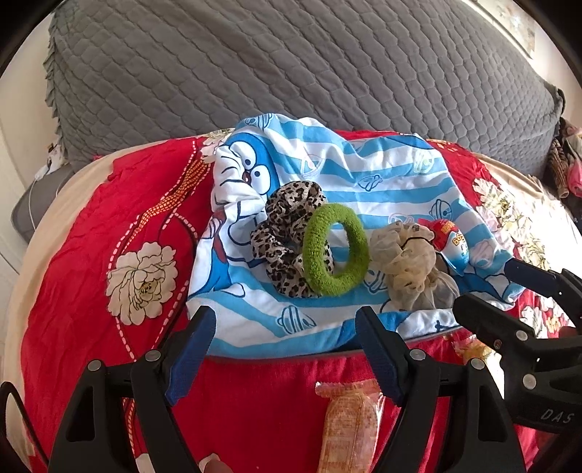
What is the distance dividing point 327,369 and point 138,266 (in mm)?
207

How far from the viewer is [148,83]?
31.8cm

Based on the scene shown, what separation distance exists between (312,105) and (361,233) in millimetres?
380

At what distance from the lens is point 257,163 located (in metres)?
0.236

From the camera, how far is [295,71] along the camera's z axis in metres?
0.364

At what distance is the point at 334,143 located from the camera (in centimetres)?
24.5

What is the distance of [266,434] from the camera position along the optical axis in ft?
0.420

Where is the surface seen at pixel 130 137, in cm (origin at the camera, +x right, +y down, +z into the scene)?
(-38.0, -26.9, 39.3)

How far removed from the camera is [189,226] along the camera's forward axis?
23.0 centimetres

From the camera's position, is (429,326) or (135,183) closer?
(429,326)

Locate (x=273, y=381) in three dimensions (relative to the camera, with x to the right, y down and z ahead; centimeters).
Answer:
(-1.1, 10.4, 15.5)

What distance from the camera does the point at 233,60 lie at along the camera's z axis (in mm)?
331

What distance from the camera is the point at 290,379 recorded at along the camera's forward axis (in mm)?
157

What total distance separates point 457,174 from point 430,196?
0.149 metres

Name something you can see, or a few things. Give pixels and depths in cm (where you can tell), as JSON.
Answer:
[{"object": "leopard-print scrunchie", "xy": [287, 237], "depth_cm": 21.1}, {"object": "green terry hair ring", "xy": [335, 249]}, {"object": "red floral bedspread", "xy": [91, 237]}, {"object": "blue-striped cartoon cloth", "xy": [364, 182], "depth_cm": 26.5}]

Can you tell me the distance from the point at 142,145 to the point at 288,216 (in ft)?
1.430

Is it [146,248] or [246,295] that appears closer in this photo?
[246,295]

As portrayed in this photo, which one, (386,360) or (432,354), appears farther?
(432,354)
